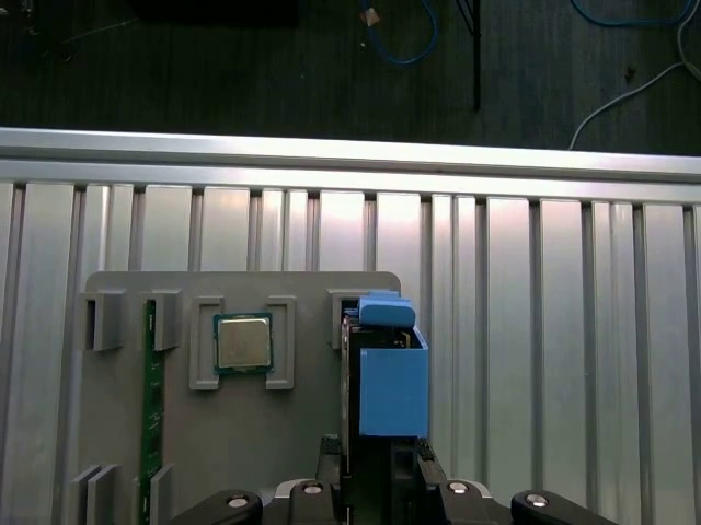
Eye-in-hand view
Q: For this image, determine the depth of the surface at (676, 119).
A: I'd say 121 cm.
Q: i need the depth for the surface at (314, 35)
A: I'd say 115 cm.
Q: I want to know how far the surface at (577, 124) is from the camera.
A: Approximately 119 cm.
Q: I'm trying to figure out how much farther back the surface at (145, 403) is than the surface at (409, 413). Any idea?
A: The surface at (145, 403) sits 13 cm further back.
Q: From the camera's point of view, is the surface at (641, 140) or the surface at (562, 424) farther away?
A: It's the surface at (641, 140).
